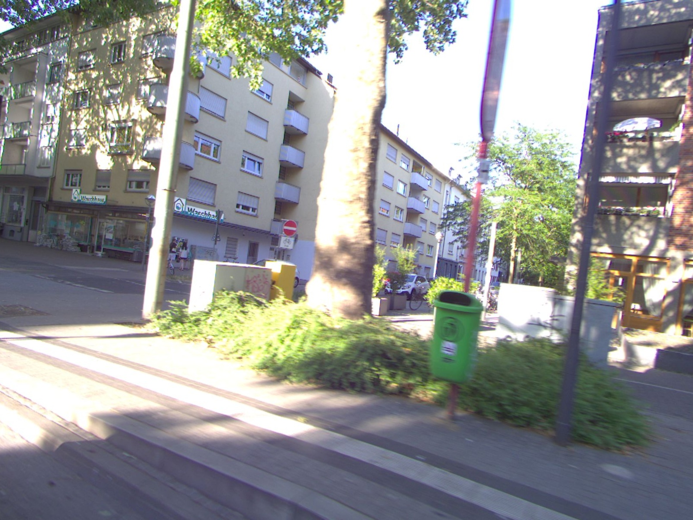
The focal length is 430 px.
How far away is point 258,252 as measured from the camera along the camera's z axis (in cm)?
3197

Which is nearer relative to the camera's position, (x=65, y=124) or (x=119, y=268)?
(x=119, y=268)

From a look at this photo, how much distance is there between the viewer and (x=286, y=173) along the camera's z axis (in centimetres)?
3540

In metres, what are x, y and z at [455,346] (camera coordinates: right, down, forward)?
(0.89, 0.68, 3.44)

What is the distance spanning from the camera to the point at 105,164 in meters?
28.0

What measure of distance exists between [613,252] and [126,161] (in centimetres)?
2716

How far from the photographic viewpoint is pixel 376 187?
18.0 ft

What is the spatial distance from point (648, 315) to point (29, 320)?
81.3ft

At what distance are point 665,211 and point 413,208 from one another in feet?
96.8

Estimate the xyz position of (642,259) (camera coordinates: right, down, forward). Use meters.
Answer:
(12.28, 0.00, 17.66)

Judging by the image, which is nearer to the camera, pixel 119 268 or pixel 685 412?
pixel 685 412

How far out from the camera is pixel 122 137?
1086 inches

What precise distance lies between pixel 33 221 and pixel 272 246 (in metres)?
18.5

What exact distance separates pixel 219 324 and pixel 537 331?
4679mm

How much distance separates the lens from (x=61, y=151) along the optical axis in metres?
31.0

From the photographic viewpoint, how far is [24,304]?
8.20 m

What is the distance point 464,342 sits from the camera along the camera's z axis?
340cm

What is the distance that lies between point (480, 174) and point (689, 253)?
17925 millimetres

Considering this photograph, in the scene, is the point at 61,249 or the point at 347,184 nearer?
the point at 347,184

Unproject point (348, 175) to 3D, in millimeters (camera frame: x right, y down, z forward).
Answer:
(23, -985, 5209)

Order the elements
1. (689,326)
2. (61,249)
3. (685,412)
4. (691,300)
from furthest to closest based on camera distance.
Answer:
1. (61,249)
2. (689,326)
3. (691,300)
4. (685,412)

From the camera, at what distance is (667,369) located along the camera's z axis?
9337mm

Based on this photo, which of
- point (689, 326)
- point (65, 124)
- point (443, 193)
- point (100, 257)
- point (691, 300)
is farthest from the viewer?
point (443, 193)
